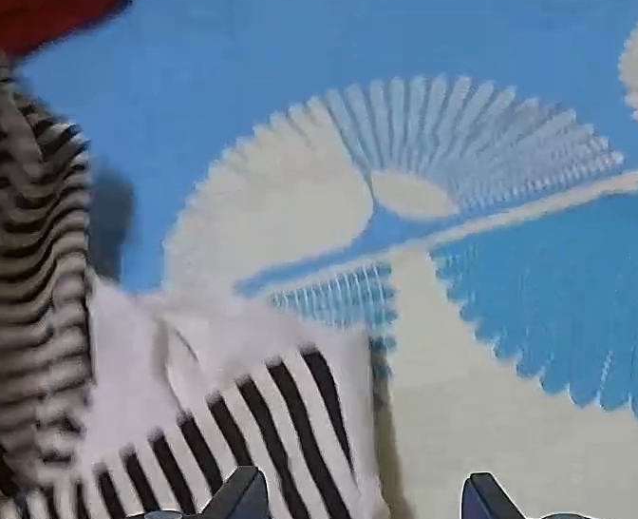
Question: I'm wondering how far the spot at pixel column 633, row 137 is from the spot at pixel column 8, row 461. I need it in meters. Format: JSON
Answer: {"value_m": 0.393}

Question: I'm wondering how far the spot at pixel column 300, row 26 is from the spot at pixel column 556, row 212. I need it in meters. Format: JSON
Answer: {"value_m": 0.304}

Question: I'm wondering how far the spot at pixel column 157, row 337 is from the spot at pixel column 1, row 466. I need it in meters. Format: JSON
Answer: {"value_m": 0.114}

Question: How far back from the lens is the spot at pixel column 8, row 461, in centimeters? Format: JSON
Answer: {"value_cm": 34.8}

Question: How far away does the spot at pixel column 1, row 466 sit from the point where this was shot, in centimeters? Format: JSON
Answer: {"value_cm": 34.7}

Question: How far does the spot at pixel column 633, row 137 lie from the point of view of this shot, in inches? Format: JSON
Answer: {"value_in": 14.8}

